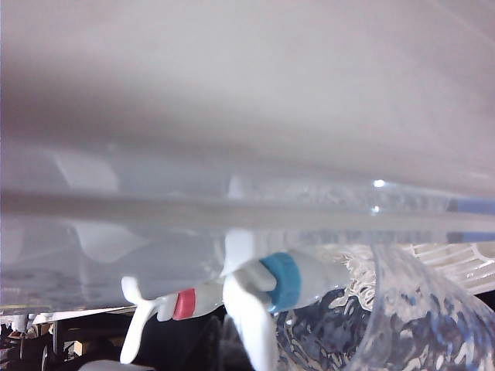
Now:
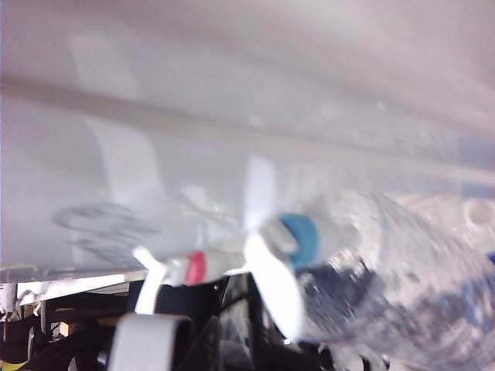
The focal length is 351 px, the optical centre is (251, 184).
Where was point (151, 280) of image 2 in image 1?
[138, 316]
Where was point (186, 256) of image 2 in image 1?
[175, 291]
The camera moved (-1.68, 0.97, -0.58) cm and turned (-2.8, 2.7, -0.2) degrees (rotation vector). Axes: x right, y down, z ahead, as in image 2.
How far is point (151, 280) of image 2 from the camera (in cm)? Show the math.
In image 1: (138, 316)
Lens distortion: small
Without the rotation = (138, 316) rotated by (2.8, -2.7, 0.2) degrees = (121, 298)
Parallax in x = 121 − 151 = -30 px
Pixels from centre = 121 − 251 = -130 px
Depth = (focal length × move right − pixels from centre × move ahead) / parallax = (351 × (-1.68) − (-130) × (-0.58)) / (-30) = (-589.68 − 75.4) / (-30) = -665.08 / (-30) = 22.2 cm
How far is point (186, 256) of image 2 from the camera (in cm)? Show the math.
In image 1: (175, 291)
Lens distortion: small
Without the rotation = (175, 291) rotated by (2.8, -2.7, 0.2) degrees = (158, 273)
Parallax in x = 158 − 186 = -28 px
Pixels from centre = 158 − 251 = -93 px
Depth = (focal length × move right − pixels from centre × move ahead) / parallax = (351 × (-1.68) − (-93) × (-0.58)) / (-28) = (-589.68 − 53.94) / (-28) = -643.62 / (-28) = 23.0 cm
